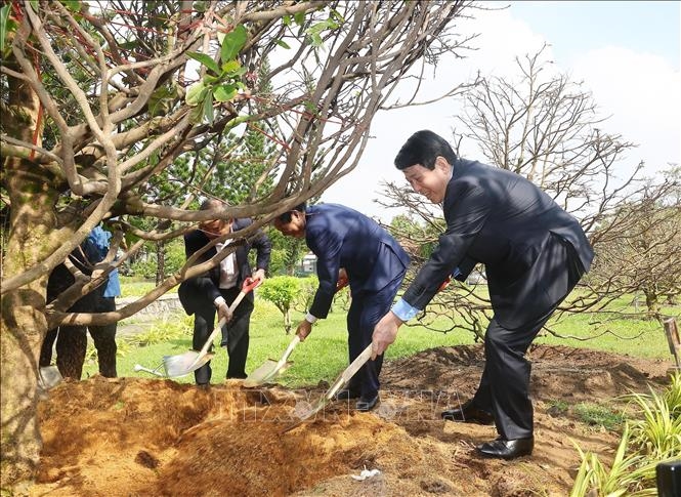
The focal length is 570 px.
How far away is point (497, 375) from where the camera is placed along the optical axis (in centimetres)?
318

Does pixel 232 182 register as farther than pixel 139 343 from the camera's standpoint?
Yes

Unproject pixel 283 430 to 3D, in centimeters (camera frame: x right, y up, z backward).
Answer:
(-32, -102, -318)

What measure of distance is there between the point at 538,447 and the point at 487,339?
0.73m

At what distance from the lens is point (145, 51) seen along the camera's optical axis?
10.4ft

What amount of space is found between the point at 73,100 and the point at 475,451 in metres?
3.34

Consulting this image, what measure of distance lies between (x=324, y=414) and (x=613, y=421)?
2077 mm

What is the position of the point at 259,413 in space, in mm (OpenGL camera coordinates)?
(-513, -1046, -3604)

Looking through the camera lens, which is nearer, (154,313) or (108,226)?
(108,226)

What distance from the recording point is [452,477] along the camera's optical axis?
9.16ft

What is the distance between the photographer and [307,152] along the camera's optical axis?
2.72 metres

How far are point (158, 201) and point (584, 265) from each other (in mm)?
2723

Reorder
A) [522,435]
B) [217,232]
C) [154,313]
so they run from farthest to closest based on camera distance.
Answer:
[154,313] > [217,232] > [522,435]

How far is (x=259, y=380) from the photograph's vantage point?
13.0 feet

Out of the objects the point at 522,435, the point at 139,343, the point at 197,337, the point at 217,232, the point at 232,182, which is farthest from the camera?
the point at 232,182

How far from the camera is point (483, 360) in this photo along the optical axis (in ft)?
21.7

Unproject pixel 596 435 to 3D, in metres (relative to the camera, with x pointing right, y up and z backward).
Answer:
(1.69, -1.23, -3.75)

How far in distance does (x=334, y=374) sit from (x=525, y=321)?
11.8 ft

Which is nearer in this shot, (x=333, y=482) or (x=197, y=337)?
(x=333, y=482)

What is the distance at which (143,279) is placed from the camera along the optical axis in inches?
1537

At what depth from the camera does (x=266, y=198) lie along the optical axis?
278cm

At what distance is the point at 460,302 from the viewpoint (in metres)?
6.10

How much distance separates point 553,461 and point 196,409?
2153mm
